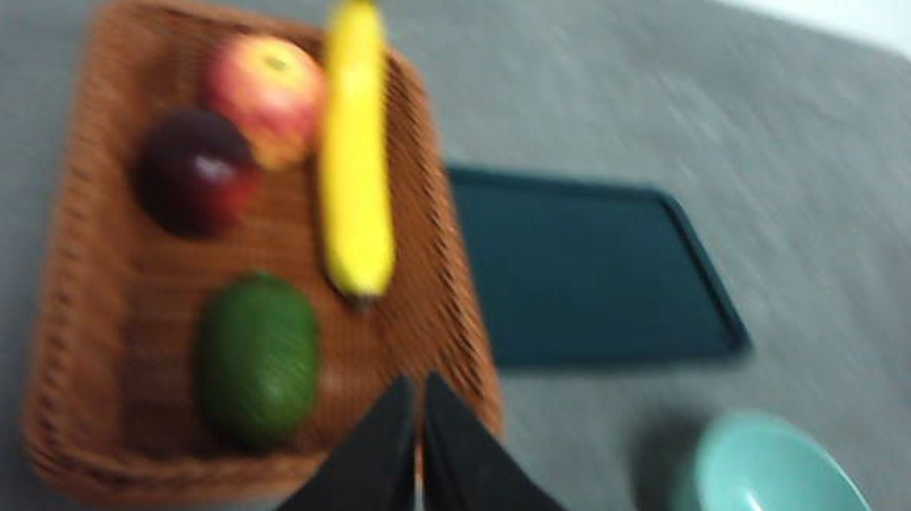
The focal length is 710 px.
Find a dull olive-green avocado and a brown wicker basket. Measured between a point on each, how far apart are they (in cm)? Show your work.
Dull olive-green avocado: at (258, 359), depth ≈ 30.5 cm
Brown wicker basket: at (93, 367), depth ≈ 30.2 cm
Offset across the image ≈ 6.8 cm
Depth offset = 30.5 - 30.2 = 0.3 cm
Straight-line distance = √(offset across the image² + depth offset²) = √(6.8² + 0.3²) = 6.8 cm
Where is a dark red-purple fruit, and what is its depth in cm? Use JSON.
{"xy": [194, 170], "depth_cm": 35.1}
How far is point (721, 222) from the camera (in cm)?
61.6
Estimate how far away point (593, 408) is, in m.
0.435
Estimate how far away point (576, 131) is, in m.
0.618
